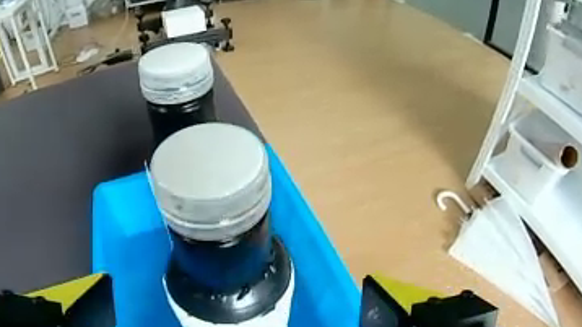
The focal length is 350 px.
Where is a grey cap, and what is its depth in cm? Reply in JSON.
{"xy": [212, 178], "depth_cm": 10.9}
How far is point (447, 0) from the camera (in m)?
2.839
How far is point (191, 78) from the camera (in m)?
0.174
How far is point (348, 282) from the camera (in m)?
0.212
